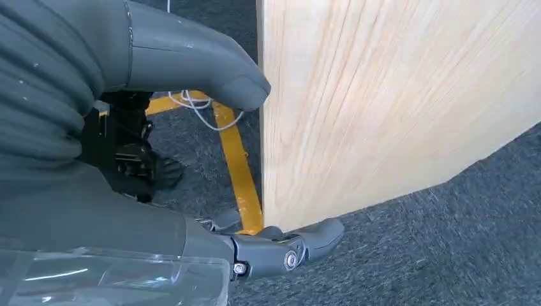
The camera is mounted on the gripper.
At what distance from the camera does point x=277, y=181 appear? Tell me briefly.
16.1 inches or so.
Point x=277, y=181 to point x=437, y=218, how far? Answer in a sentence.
The distance is about 22.6 inches.
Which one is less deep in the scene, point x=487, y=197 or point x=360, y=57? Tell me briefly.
Should be point x=360, y=57.
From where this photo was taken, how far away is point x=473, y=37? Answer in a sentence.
It's roughly 9.7 inches from the lens.
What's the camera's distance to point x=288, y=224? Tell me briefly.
Roughly 26.2 inches from the viewpoint.
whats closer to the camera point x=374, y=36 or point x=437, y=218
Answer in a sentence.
Point x=374, y=36 is nearer.
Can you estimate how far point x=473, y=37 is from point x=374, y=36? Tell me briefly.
Estimated: 4.3 inches.
